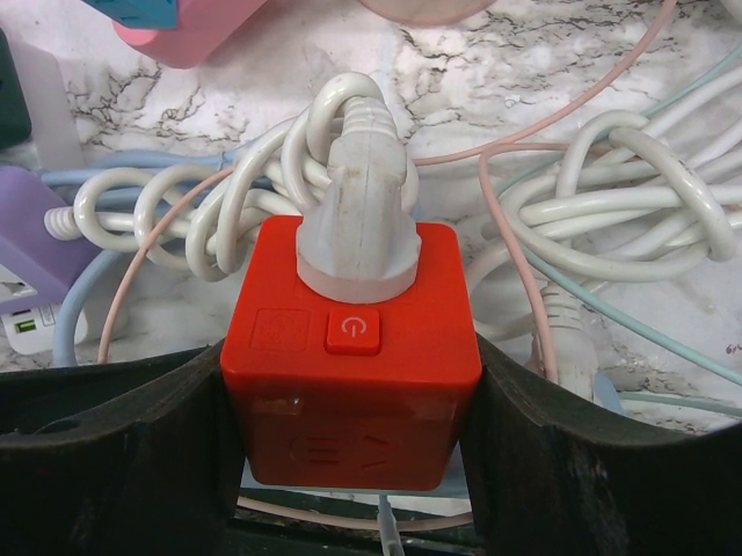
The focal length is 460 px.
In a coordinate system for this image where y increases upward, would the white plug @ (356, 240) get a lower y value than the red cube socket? no
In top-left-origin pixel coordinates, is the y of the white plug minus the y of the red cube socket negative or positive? negative
